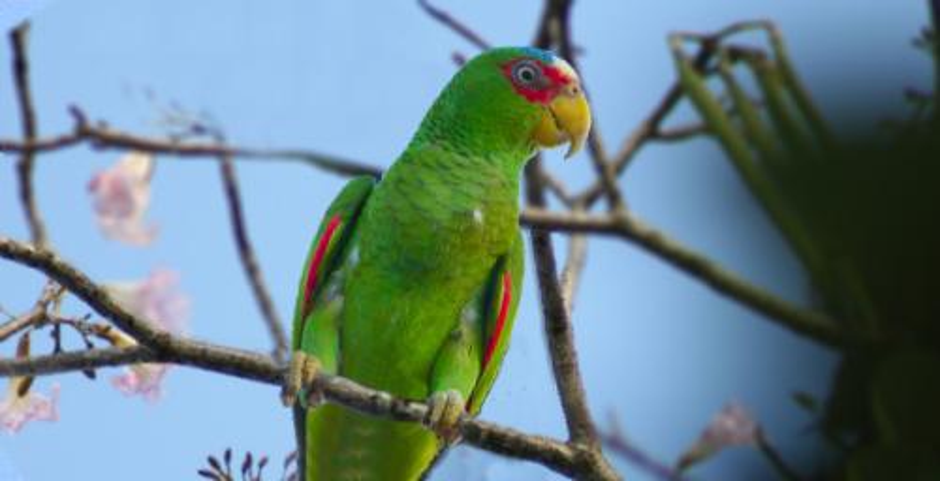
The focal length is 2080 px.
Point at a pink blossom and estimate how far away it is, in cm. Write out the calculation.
Position in the image: (160, 314)
Edges: (138, 393), (158, 269)
Size in the image = sqrt((158 - 138)^2 + (393 - 269)^2) = 126 px
Real size: about 5.0 cm
Distance from the camera = focal length * real size / size in the image = 2080 * 5.0 / 126 = 82.5 cm
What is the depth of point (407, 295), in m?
0.823
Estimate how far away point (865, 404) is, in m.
1.030
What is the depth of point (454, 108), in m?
0.845
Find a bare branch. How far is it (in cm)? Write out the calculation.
Position in the image: (694, 269)
Edges: (529, 209), (863, 341)
Size in the image = sqrt((863 - 529)^2 + (341 - 209)^2) = 359 px
Real size: about 18.0 cm
Distance from the camera = focal length * real size / size in the image = 2080 * 18.0 / 359 = 104.3 cm
